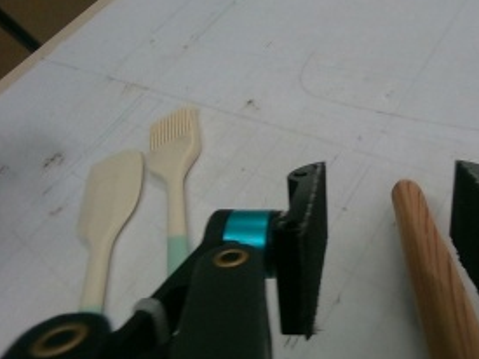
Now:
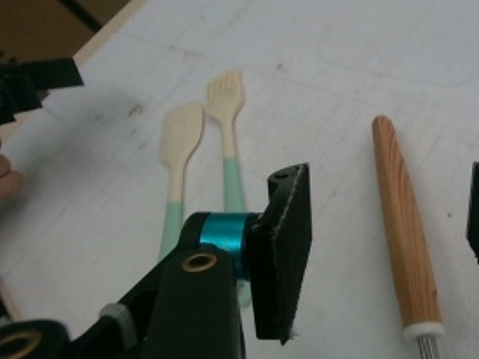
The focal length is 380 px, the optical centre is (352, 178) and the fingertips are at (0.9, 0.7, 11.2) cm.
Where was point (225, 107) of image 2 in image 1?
[174, 158]
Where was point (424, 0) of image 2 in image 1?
[439, 18]
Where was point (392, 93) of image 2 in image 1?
[412, 140]
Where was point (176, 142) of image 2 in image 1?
[103, 208]
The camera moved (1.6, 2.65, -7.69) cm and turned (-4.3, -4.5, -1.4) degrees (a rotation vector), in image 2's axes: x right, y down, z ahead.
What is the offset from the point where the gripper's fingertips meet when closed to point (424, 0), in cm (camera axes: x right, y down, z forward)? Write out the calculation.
In image 1: (439, 18)
Lens distortion: small
With the camera's turn undone = (439, 18) rotated by (4.3, 4.5, 1.4) degrees = (479, -18)
Disparity in x = 479 − 424 = 55 px
Pixels from centre = 479 − 352 = 127 px
Depth = (focal length × move right − pixels from centre × move ahead) / disparity = (380 × 1.6 − 127 × (-7.69)) / 55 = (608 − (-976.63)) / 55 = 1584.63 / 55 = 28.8 cm
Right of the camera = (x − centre x) × depth / focal length = (424 − 352) × 28.8 / 380 = 5.5 cm
Down from the camera = (y − centre y) × depth / focal length = (0 − 178) × 28.8 / 380 = -13.5 cm
Offset = (right, down, depth) − fingertips = (5.5, -13.5, 28.8) − (0.9, 0.7, 11.2) = (4.6, -14.2, 17.6) cm
Would the fingertips close on that exact spot? no
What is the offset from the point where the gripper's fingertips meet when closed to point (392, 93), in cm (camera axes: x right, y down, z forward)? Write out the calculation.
In image 1: (412, 140)
Lens distortion: small
With the camera's turn undone = (412, 140) rotated by (4.3, 4.5, 1.4) degrees = (445, 112)
Disparity in x = 445 − 392 = 53 px
Pixels from centre = 445 − 352 = 93 px
Depth = (focal length × move right − pixels from centre × move ahead) / disparity = (380 × 1.6 − 93 × (-7.69)) / 53 = (608 − (-715.17)) / 53 = 1323.17 / 53 = 25.0 cm
Right of the camera = (x − centre x) × depth / focal length = (392 − 352) × 25.0 / 380 = 2.6 cm
Down from the camera = (y − centre y) × depth / focal length = (93 − 178) × 25.0 / 380 = -5.6 cm
Offset = (right, down, depth) − fingertips = (2.6, -5.6, 25.0) − (0.9, 0.7, 11.2) = (1.7, -6.3, 13.8) cm
Would the fingertips close on that exact spot? no
